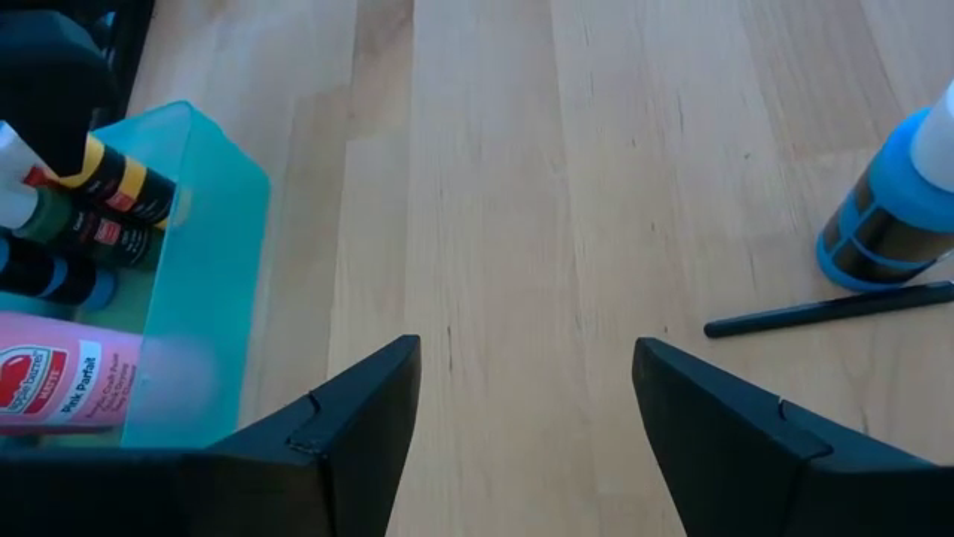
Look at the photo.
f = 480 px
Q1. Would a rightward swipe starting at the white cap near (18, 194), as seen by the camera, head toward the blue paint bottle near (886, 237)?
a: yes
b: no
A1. a: yes

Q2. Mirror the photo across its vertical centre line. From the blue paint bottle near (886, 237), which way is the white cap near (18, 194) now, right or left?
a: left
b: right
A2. b: right

